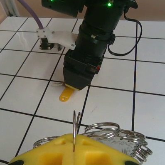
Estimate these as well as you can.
depth to the surface at x=47, y=23: 58 centimeters.
the surface at x=128, y=46 camera distance: 47 centimeters.
the surface at x=27, y=57 range from camera: 47 centimeters.
the surface at x=67, y=113 depth value: 34 centimeters.
